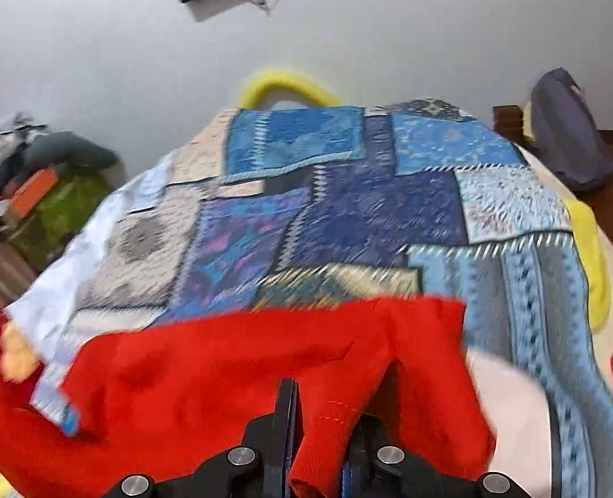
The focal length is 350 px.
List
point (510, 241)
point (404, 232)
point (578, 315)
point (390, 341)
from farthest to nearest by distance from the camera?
point (404, 232)
point (510, 241)
point (578, 315)
point (390, 341)

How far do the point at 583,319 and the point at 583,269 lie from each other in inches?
2.03

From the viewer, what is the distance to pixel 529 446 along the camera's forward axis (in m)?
0.174

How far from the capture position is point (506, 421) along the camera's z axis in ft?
0.638

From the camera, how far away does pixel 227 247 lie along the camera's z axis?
1.751 ft

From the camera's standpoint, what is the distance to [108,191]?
5.380 ft

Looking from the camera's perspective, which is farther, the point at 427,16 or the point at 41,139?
the point at 41,139

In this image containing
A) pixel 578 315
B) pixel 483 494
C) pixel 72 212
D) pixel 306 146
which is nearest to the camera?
pixel 483 494

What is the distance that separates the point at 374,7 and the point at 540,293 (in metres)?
1.192

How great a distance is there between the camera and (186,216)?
59.6cm

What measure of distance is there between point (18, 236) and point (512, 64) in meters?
2.327

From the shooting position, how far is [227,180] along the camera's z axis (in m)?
0.615

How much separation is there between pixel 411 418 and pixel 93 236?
0.800 meters

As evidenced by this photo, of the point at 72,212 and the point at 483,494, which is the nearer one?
the point at 483,494

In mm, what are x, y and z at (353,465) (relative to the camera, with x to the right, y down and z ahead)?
(11, 52, 71)

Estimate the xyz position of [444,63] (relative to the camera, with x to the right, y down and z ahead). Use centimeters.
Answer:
(51.9, -73.9, 113.3)

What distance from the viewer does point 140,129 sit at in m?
1.446

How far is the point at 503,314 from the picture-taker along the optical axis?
28.0 cm

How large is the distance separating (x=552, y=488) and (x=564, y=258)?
22.4cm

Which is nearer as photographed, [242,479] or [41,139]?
[242,479]

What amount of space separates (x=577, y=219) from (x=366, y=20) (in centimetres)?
110.6

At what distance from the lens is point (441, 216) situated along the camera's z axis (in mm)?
386

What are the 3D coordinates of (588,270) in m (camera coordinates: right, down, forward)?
(0.289, 0.010, 0.270)
